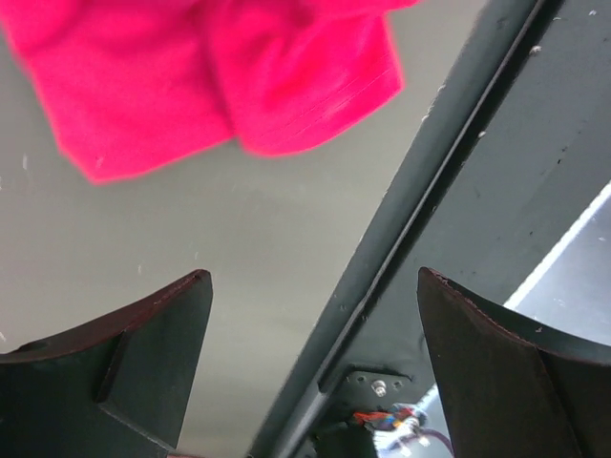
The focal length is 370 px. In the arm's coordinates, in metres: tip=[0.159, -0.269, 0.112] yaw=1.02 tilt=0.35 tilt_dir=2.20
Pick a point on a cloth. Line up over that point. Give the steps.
Cloth: at (145, 83)
Going straight down, the gripper lands at: (291, 176)
Offset right in the image ≈ -0.072 m
Offset up in the image ≈ 0.062 m
Image right, in the arm's axes = (cos(yaw), sin(yaw)) = (cos(1.02), sin(1.02)) = (0.523, 0.852)
Image up, in the arm's axes = (-sin(yaw), cos(yaw)) = (-0.852, 0.523)
Move = offset right × image right + offset up × image up = -0.072 × (0.523, 0.852) + 0.062 × (-0.852, 0.523) = (-0.090, -0.029) m
Target = tip + move = (0.159, -0.269) + (-0.090, -0.029) = (0.069, -0.298) m
Length of the move = √((-0.090)² + (-0.029)²) = 0.095 m
Lined up before moving (within 0.02 m)? 0.095 ≥ 0.02, so no
